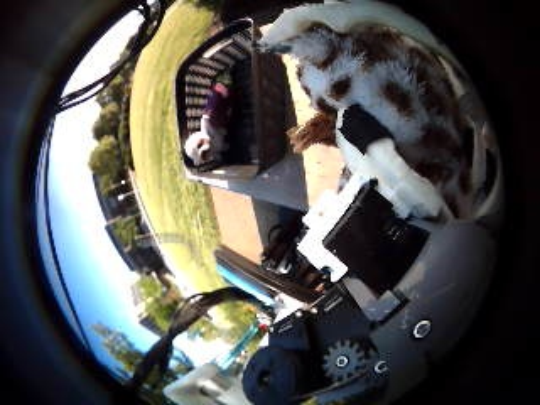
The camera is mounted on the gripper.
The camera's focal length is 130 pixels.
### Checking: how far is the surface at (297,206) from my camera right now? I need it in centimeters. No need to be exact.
Roughly 38 centimeters from the viewpoint.

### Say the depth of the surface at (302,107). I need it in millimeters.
Estimated at 254 millimeters.

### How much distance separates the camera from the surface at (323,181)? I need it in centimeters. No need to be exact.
About 31 centimeters.

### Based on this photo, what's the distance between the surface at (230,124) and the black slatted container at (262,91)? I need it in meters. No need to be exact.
Estimated: 0.23 meters.

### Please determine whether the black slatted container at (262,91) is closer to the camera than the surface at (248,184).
Yes

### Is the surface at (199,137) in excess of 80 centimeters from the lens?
No

